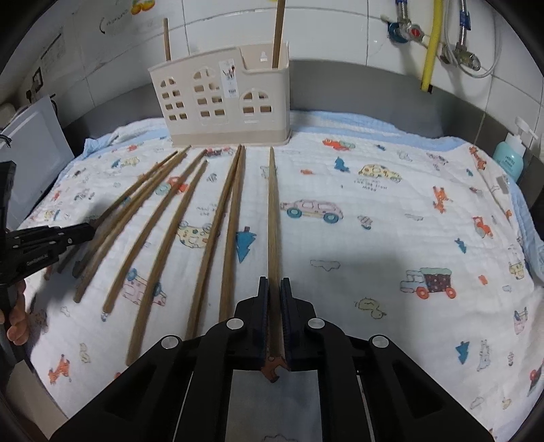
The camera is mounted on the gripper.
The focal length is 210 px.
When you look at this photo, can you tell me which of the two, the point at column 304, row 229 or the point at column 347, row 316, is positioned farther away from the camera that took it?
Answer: the point at column 304, row 229
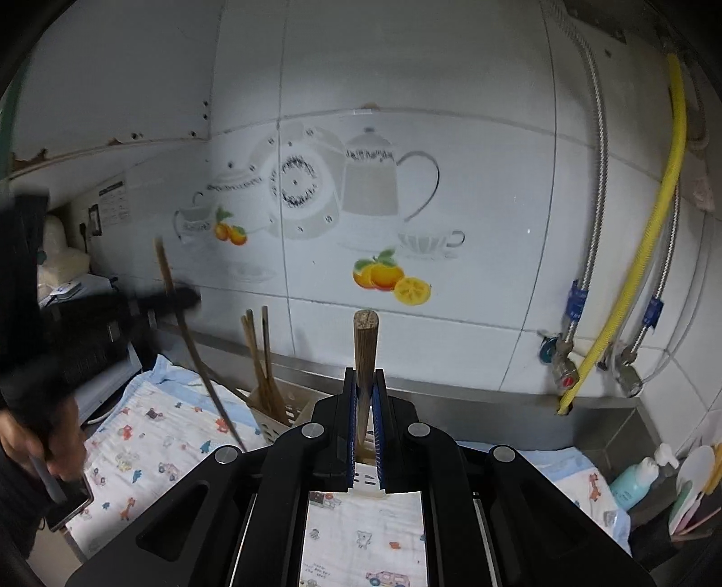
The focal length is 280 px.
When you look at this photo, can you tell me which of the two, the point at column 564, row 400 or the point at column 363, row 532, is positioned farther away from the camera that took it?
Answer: the point at column 564, row 400
